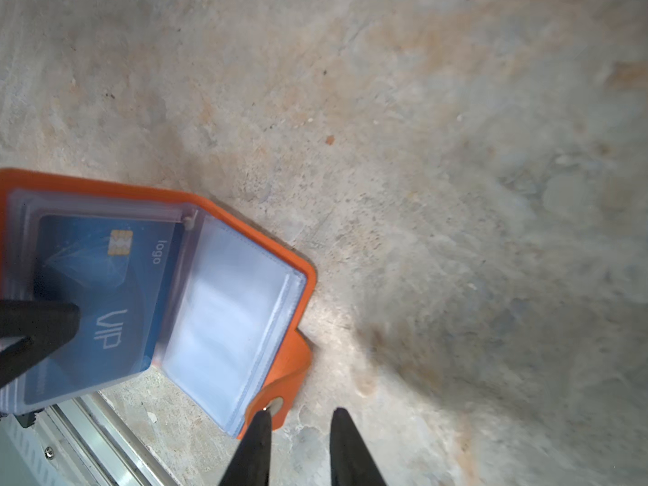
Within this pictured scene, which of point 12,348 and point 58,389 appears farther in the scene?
point 58,389

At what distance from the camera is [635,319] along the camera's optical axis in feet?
0.325

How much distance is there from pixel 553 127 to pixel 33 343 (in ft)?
0.614

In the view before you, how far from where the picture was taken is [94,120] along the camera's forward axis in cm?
18.5

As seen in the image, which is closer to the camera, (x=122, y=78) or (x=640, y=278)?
(x=640, y=278)

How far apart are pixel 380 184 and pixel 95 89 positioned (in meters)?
0.188

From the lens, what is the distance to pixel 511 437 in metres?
0.113

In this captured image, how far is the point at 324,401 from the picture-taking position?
0.458 ft

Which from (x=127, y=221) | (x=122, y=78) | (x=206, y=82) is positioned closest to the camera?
(x=127, y=221)

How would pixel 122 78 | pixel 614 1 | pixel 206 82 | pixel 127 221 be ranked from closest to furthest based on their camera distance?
pixel 614 1 < pixel 127 221 < pixel 206 82 < pixel 122 78

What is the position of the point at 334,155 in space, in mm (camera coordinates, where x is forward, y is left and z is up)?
(129, -3, 34)

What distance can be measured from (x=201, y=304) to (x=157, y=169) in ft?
0.252

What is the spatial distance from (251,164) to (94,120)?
125mm

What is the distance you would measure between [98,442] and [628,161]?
324 mm

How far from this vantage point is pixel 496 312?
112mm

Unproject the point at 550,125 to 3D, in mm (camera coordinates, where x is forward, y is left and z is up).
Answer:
(102, -69, 33)

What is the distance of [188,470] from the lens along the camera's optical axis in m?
0.179

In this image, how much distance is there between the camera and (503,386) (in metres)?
0.113

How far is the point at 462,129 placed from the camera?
0.364 feet

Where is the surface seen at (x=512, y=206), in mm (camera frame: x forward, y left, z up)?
(108, -61, 11)

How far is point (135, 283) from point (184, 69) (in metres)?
0.104

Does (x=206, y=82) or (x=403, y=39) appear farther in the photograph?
(x=206, y=82)

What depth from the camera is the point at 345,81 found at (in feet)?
0.408
